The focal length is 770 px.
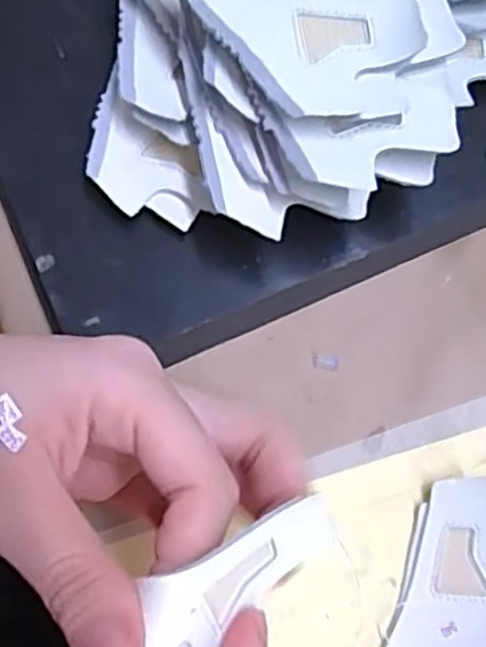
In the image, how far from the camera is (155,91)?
0.275 m

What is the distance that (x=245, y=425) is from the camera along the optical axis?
221 millimetres

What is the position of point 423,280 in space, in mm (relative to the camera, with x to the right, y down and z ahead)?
(71, -17, 303)

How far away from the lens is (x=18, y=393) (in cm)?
19.2

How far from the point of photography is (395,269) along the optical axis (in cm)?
30.6

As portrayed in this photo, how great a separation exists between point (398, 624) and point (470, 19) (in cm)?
22.4

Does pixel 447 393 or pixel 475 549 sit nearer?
pixel 475 549

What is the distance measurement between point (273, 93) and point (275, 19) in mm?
28

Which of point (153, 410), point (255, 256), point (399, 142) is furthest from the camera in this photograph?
point (255, 256)

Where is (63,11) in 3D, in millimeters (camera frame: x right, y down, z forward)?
(-71, -124, 312)

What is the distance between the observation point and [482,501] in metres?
0.269

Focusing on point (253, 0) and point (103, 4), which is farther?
point (103, 4)

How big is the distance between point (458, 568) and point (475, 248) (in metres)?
0.124

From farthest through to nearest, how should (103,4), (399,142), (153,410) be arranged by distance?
(103,4)
(399,142)
(153,410)

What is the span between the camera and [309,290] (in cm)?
29.5

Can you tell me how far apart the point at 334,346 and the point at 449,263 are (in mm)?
57

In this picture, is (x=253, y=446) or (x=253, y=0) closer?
(x=253, y=446)

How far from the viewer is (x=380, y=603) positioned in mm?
272

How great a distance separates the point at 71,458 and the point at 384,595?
0.137m

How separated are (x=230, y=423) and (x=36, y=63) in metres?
0.173

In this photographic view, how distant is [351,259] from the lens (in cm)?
28.5

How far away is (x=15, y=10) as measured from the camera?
0.312 metres

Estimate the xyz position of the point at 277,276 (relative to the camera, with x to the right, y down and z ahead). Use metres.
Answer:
(0.013, -0.017, 0.282)
